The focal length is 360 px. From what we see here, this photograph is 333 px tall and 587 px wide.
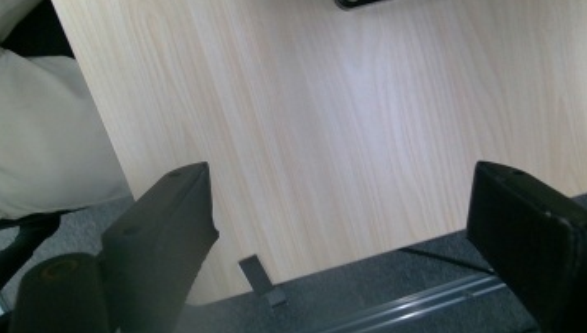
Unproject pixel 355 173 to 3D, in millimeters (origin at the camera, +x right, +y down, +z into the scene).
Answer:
(62, 7, 355)

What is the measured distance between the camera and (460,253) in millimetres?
1119

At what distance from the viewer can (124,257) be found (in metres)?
0.067

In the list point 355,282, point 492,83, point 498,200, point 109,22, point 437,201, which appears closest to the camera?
point 498,200

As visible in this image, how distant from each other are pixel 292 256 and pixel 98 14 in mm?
288

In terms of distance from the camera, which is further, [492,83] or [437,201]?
[437,201]

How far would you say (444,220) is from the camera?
14.60 inches

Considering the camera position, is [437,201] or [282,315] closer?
[437,201]

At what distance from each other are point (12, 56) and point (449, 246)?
113.4 cm

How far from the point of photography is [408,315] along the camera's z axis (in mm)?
1173

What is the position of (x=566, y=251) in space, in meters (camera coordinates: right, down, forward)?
(0.050, 0.016, 0.063)

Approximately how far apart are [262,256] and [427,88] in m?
0.235

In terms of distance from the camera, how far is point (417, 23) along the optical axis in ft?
1.050

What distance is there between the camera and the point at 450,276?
1.143m

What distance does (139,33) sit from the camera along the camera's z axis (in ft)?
1.038

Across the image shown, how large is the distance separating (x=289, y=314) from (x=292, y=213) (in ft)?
2.970

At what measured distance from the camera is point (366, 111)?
1.115 ft

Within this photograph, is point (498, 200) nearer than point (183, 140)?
Yes

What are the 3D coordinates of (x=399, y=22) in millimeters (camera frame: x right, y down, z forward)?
(97, -131, 319)

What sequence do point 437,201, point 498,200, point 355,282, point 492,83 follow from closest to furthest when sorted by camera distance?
1. point 498,200
2. point 492,83
3. point 437,201
4. point 355,282

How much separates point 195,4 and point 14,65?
0.913ft

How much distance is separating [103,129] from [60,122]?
46 millimetres

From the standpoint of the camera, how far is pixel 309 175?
354 millimetres
